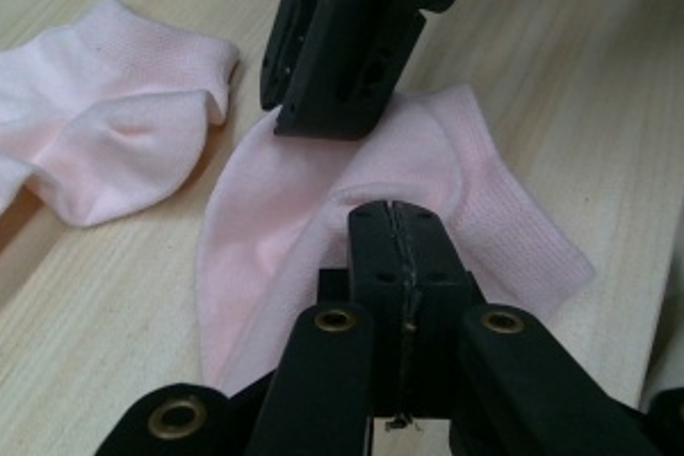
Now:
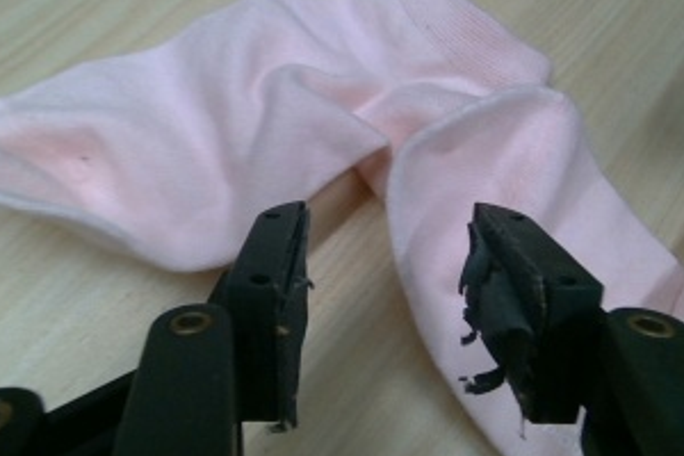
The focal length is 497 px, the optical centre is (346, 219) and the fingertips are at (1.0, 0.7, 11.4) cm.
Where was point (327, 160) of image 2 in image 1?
out of view
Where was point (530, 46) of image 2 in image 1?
[203, 35]
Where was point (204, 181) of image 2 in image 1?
out of view
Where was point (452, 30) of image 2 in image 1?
[122, 44]
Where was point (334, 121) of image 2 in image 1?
out of view
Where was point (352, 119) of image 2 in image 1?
out of view
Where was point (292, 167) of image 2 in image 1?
out of view
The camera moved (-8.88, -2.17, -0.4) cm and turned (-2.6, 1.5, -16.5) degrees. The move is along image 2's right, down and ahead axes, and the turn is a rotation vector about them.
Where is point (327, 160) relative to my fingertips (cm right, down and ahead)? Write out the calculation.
Match in image 1: out of view, so can't triangulate
Depth by eye: about 12.8 cm
Right of the camera = (x - centre x) * depth / focal length = (327 - 346) * 12.8 / 497 = -0.5 cm
Down from the camera = (y - centre y) * depth / focal length = (160 - 219) * 12.8 / 497 = -1.5 cm
From the fingertips = (right, down, depth) - fingertips = (-0.5, -1.5, 12.8) - (1.0, 0.7, 11.4) = (-1.5, -2.2, 1.4) cm
Would closing now pinch that exact spot? no
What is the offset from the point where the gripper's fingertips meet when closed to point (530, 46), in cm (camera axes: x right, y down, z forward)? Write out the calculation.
Match in image 1: (203, 35)
Lens distortion: small
Without the rotation = (203, 35) rotated by (2.6, -1.5, 16.5) degrees = (249, -28)
Shift in x = 249 - 530 = -281 px
Pixels from centre = 249 - 346 = -97 px
Depth = (focal length * move right - pixels from centre * move ahead) / shift = (497 * (-8.88) - (-97) * (-0.4)) / (-281) = (-4413.36 - 38.8) / (-281) = -4452.16 / (-281) = 15.8 cm
Right of the camera = (x - centre x) * depth / focal length = (530 - 346) * 15.8 / 497 = 5.8 cm
Down from the camera = (y - centre y) * depth / focal length = (46 - 219) * 15.8 / 497 = -5.5 cm
From the fingertips = (right, down, depth) - fingertips = (5.8, -5.5, 15.8) - (1.0, 0.7, 11.4) = (4.8, -6.2, 4.4) cm
Would closing now pinch that exact spot? no
